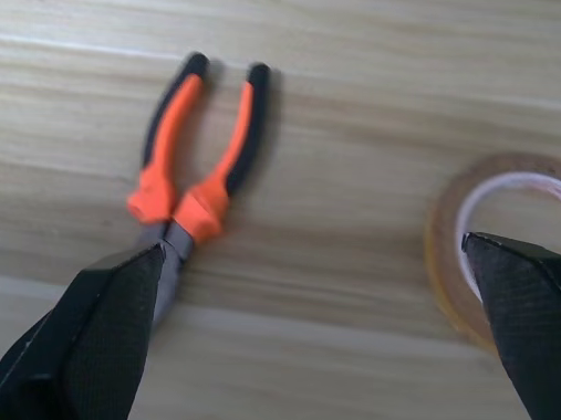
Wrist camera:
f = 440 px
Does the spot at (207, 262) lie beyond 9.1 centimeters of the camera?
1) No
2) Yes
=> 2
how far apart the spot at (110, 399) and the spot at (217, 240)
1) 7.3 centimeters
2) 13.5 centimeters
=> 2
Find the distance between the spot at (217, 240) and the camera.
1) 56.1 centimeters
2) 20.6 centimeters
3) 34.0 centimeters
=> 2
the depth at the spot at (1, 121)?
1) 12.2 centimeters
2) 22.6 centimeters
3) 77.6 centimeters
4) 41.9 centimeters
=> 2
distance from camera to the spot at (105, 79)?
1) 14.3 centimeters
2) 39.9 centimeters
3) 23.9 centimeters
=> 3
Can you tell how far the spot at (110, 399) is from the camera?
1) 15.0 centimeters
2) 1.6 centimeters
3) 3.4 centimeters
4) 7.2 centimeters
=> 4
